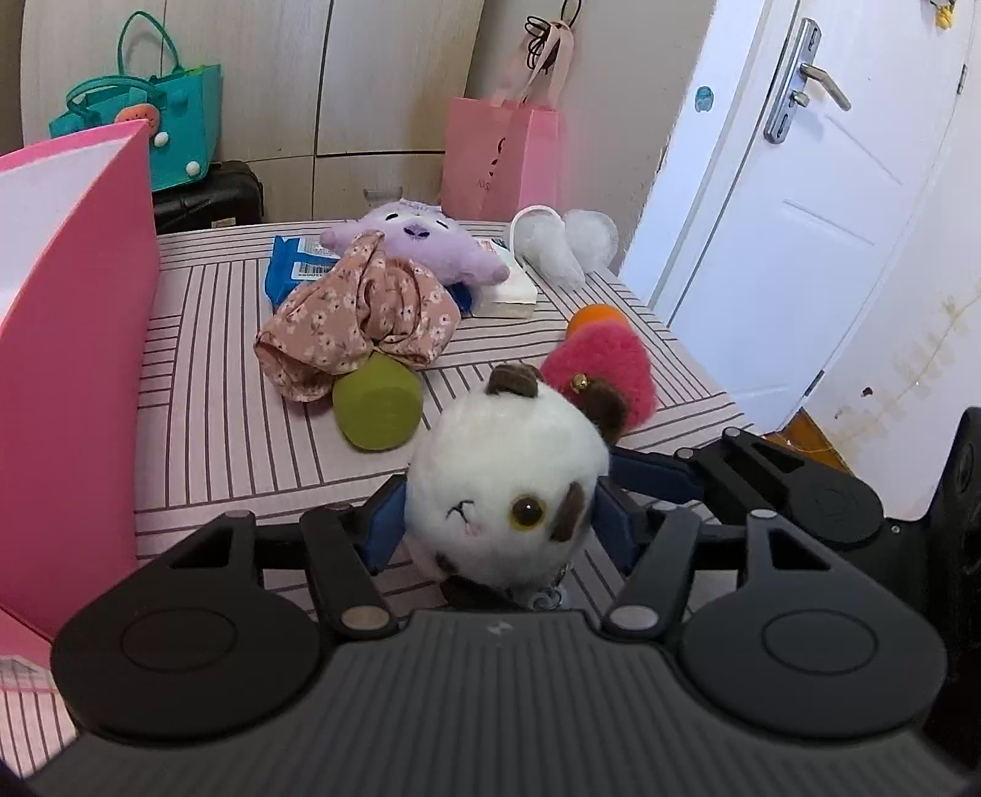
Looking at this photo, is the white panda plush at x=506, y=471 or the pink bag at x=502, y=164 farther from where the picture was taken?
the pink bag
Would you mind estimating how wide the white panda plush at x=506, y=471 is? Roughly is fine.
6 cm
distance the white panda plush at x=506, y=471 and the striped cloth at x=219, y=441
Roughly is fine.
14 cm
